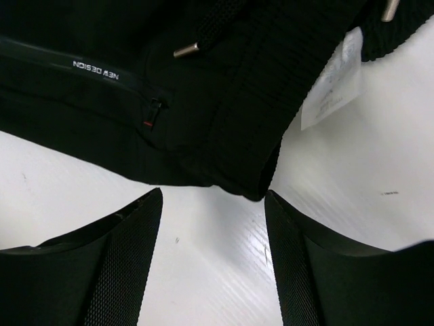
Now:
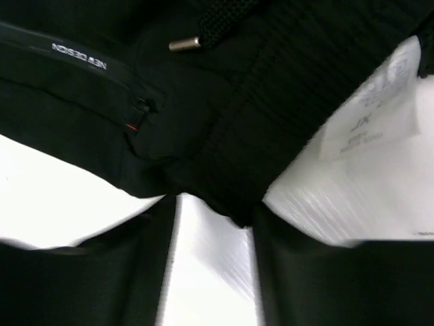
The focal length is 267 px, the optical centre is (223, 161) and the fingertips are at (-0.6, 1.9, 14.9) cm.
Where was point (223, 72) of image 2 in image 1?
[219, 69]
